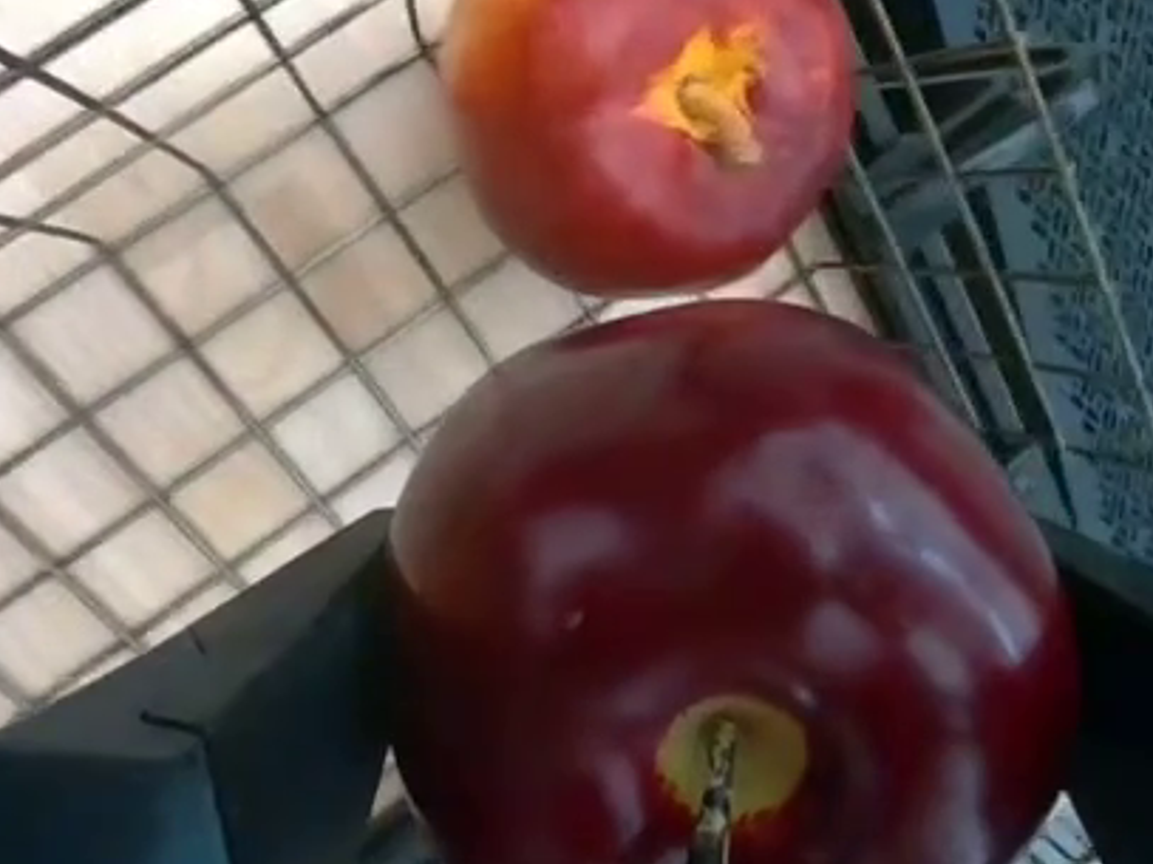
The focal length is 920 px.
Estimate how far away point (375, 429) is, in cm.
23.0
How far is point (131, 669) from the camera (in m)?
0.067
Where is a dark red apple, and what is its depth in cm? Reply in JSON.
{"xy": [715, 536], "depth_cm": 7.1}
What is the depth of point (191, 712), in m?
0.061
